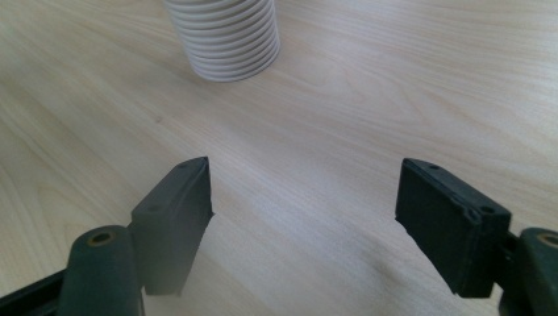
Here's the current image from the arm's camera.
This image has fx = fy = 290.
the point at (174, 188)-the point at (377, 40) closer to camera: the point at (174, 188)
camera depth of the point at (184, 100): 20.3 cm
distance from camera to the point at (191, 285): 13.1 cm
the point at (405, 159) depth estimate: 9.3 cm
